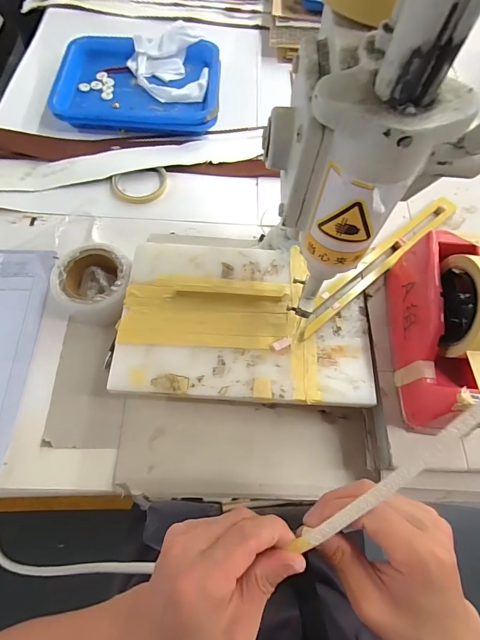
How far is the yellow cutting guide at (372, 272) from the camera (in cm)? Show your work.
Edges: (299, 330), (451, 201)
True size ≈ 26.1 cm
Apparent size = √((451 - 299)² + (330 - 201)²) = 199 px
Focal length ≈ 350 px
Distance = focal length × true size / apparent size = 350 × 26.1 / 199 = 45.9 cm
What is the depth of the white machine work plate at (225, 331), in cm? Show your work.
Edges: (116, 326), (370, 344)
True size ≈ 31.1 cm
Apparent size = √((370 - 116)² + (344 - 326)²) = 255 px
Distance = focal length × true size / apparent size = 350 × 31.1 / 255 = 42.7 cm
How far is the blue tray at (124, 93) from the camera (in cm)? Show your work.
Edges: (52, 85), (219, 92)
True size ≈ 30.5 cm
Apparent size = √((219 - 52)² + (92 - 85)²) = 167 px
Distance = focal length × true size / apparent size = 350 × 30.5 / 167 = 63.9 cm
